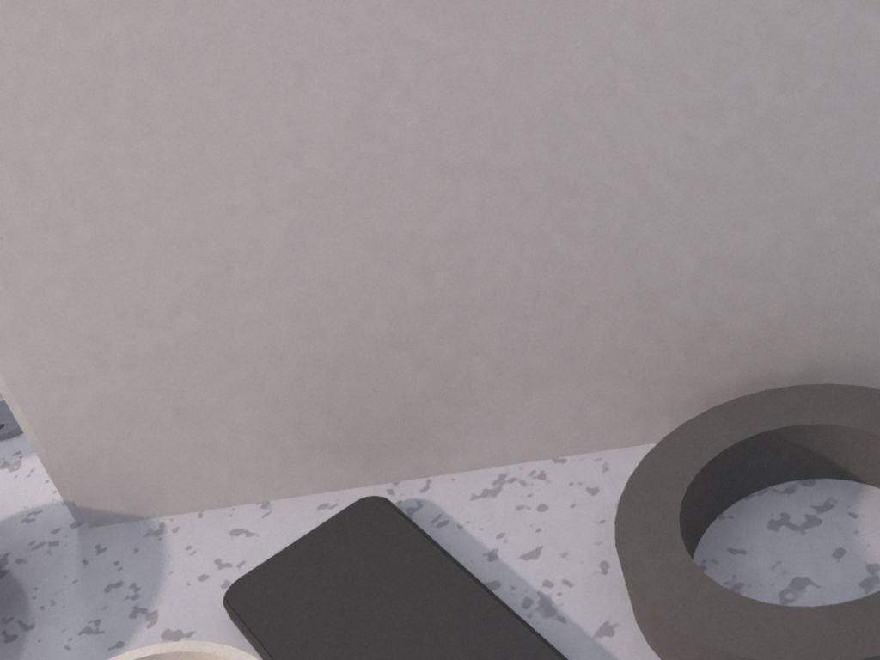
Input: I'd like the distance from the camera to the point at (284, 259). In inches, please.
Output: 17.2 inches
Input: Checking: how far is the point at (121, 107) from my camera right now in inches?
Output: 16.1 inches
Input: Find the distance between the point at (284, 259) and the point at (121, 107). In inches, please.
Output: 2.8 inches
